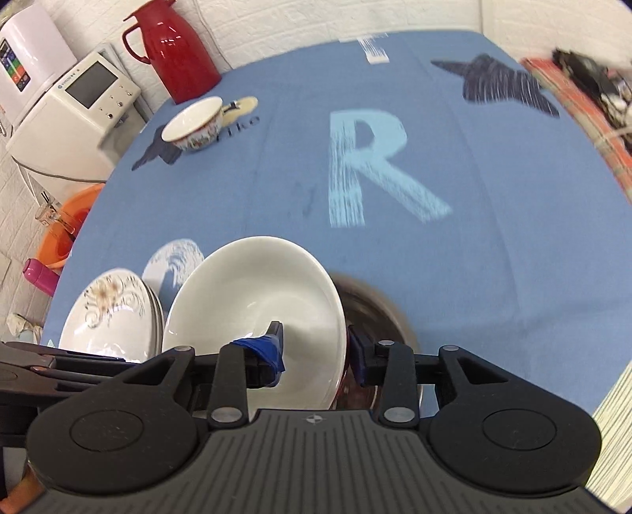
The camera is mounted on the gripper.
Camera distance of the patterned plate at 106,316?
27.4 centimetres.

The red jug at 177,51 or the spot at pixel 319,227: which one is nearer the camera?
The spot at pixel 319,227.

How far is the red jug at 177,51 away from the white bowl at 257,308?
67.7 centimetres.

Is the spot at pixel 454,271 farther from the camera than the white bowl at 257,308?
Yes.

distance camera the spot at pixel 211,201
35.3 centimetres.

Work out whether the spot at pixel 117,329 or the spot at pixel 523,83 is the more distant one.
The spot at pixel 523,83.

Camera distance of the spot at pixel 173,218?
36.0 centimetres.

